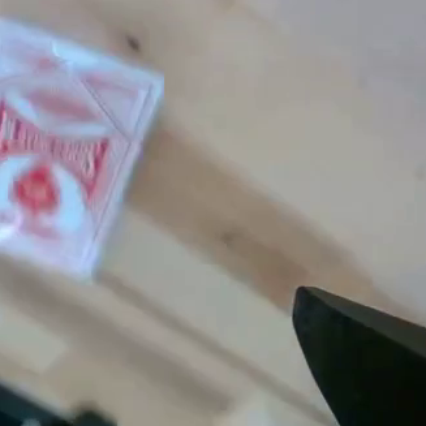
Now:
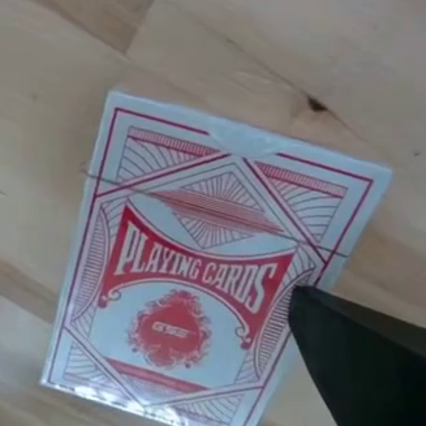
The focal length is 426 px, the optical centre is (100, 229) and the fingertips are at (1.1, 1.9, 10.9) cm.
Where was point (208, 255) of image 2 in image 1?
[57, 137]
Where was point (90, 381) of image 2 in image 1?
out of view
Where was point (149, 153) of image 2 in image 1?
[14, 61]
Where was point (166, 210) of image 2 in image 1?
[27, 103]
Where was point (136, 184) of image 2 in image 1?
[7, 83]
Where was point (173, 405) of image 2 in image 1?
[40, 248]
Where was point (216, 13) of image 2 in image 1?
out of view
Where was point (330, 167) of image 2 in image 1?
[125, 76]
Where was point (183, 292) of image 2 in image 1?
[42, 163]
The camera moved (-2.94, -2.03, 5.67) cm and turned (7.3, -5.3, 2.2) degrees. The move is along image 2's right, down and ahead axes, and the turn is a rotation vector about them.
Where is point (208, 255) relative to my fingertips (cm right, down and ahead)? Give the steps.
Match in image 1: (57, 137)
Lens distortion: small
With the camera's turn undone = (57, 137) rotated by (-7.3, 5.3, -2.2) degrees = (95, 194)
Disparity in x = 95 − 208 = -113 px
Pixels from centre = 95 − 100 = -5 px
Depth = (focal length × move right − pixels from centre × move ahead) ÷ disparity = (426 × (-2.94) − (-5) × 5.67) ÷ (-113) = (-1252.44 − (-28.35)) ÷ (-113) = -1224.09 ÷ (-113) = 10.8 cm
Right of the camera = (x − centre x) × depth ÷ focal length = (208 − 100) × 10.8 ÷ 426 = 2.7 cm
Down from the camera = (y − centre y) × depth ÷ focal length = (255 − 229) × 10.8 ÷ 426 = 0.7 cm
From the fingertips = (right, down, depth) − fingertips = (2.7, 0.7, 10.8) − (1.1, 1.9, 10.9) = (1.6, -1.2, -0.1) cm
Is that point where the fingertips would close? maybe
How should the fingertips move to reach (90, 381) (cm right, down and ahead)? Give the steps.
Match in image 1: out of view, so can't triangulate
Depth by eye ≈ 12.7 cm
Right of the camera = (x − centre x) × depth ÷ focal length = (90 − 100) × 12.7 ÷ 426 = -0.3 cm
Down from the camera = (y − centre y) × depth ÷ focal length = (381 − 229) × 12.7 ÷ 426 = 4.5 cm
From the fingertips = (right, down, depth) − fingertips = (-0.3, 4.5, 12.7) − (1.1, 1.9, 10.9) = (-1.4, 2.6, 1.8) cm
Is that point where the fingertips would close? no
